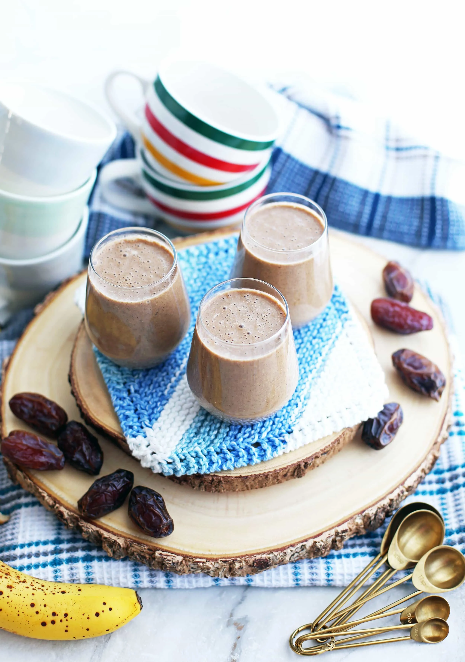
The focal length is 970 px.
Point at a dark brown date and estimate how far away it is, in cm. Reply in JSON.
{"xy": [399, 316], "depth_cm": 69.2}
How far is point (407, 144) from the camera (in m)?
0.845
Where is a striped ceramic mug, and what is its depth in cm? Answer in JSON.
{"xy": [200, 123], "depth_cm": 70.8}
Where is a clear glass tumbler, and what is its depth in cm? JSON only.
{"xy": [243, 352], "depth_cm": 57.3}
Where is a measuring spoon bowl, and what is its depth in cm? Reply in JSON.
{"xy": [415, 539], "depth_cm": 63.0}
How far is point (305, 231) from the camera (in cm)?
65.0
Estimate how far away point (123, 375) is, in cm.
64.8
